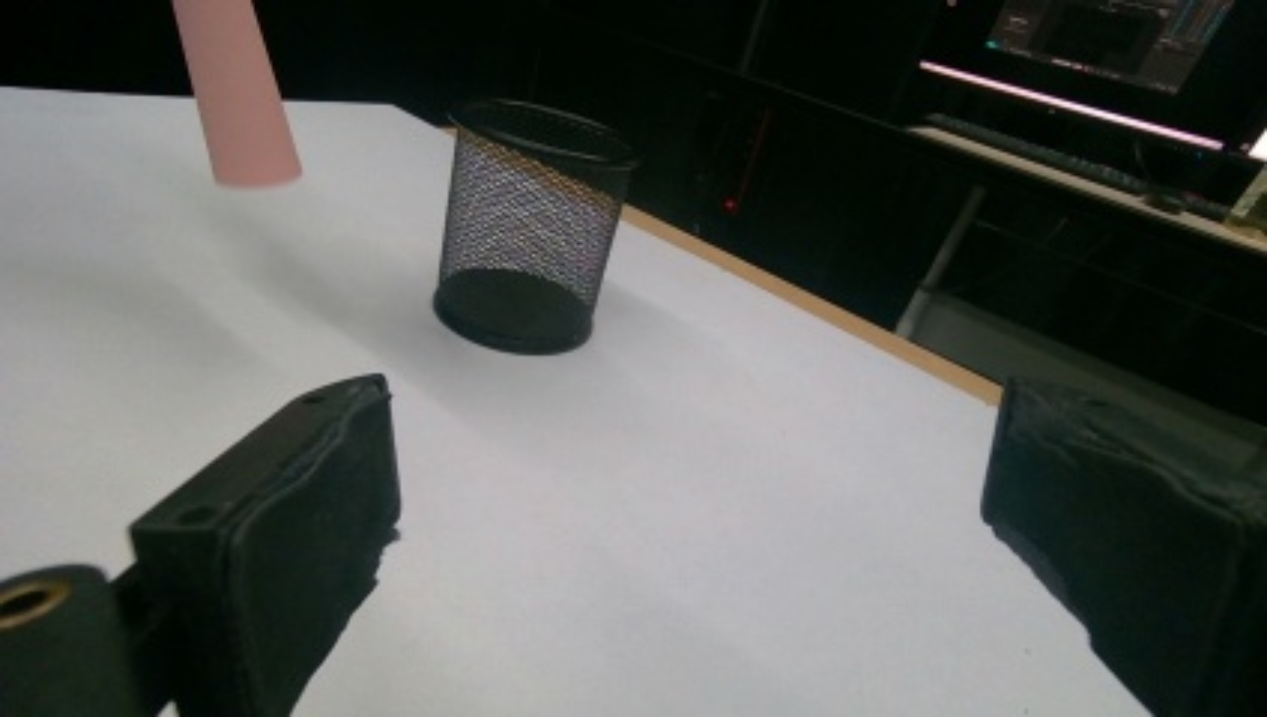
Input: Moving the cup at [542, 162] toward the pink handle at [225, 55]: is that a move to the left or to the right in this view?
Output: left
Input: Suppose the fingers open to 6 inches. Is the cup at [542, 162] too wide to slip between them? (yes/no)
Output: no
